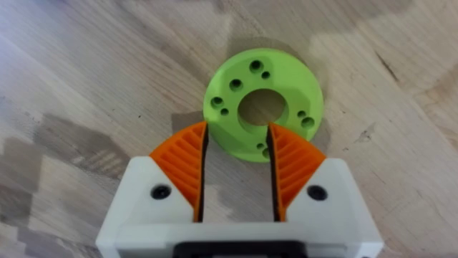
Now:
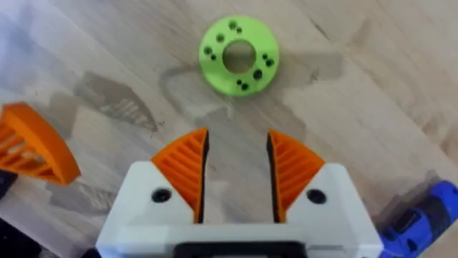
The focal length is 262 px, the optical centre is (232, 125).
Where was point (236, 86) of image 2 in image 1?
[255, 150]
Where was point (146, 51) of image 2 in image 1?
[127, 91]
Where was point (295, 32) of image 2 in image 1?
[350, 72]
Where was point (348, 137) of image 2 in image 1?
[399, 207]
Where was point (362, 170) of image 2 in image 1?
[410, 241]
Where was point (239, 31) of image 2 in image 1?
[265, 75]
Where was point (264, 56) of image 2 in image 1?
[300, 113]
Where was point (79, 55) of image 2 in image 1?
[33, 93]
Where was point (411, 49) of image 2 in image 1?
out of view
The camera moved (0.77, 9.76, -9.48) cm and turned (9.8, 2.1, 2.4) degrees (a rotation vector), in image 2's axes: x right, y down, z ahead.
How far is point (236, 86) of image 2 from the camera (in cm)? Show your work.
Same point in image 1: (255, 150)
Lens distortion: small
Without the rotation = (255, 150) rotated by (-9.8, -2.1, -2.4) degrees = (248, 195)
Disparity in y = 195 − 86 = 109 px
Pixels from centre = 195 − 125 = 70 px
Depth = (focal length × move down − pixels from centre × move ahead) / disparity = (262 × 9.76 − 70 × (-9.48)) / 109 = (2557.12 − (-663.6)) / 109 = 3220.72 / 109 = 29.5 cm
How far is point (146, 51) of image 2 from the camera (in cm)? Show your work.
Same point in image 1: (127, 91)
Lens distortion: small
Without the rotation = (127, 91) rotated by (-9.8, -2.1, -2.4) degrees = (116, 140)
Disparity in y = 140 − 51 = 89 px
Pixels from centre = 140 − 125 = 15 px
Depth = (focal length × move down − pixels from centre × move ahead) / disparity = (262 × 9.76 − 15 × (-9.48)) / 89 = (2557.12 − (-142.2)) / 89 = 2699.32 / 89 = 30.3 cm
